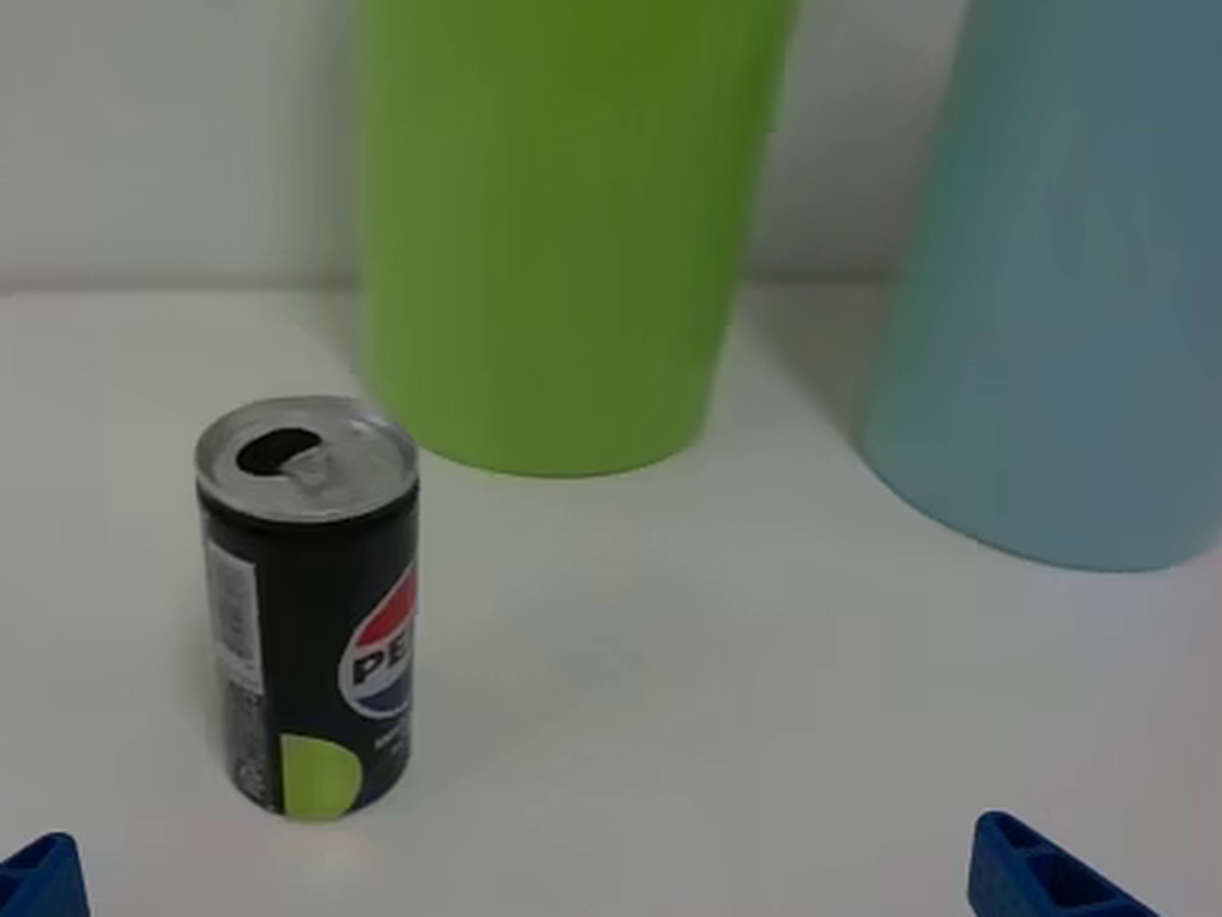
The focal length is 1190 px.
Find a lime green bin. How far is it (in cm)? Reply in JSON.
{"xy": [571, 58], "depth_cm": 36.9}
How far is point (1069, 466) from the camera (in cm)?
42.5
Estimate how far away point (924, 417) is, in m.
0.46
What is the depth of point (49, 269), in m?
0.55
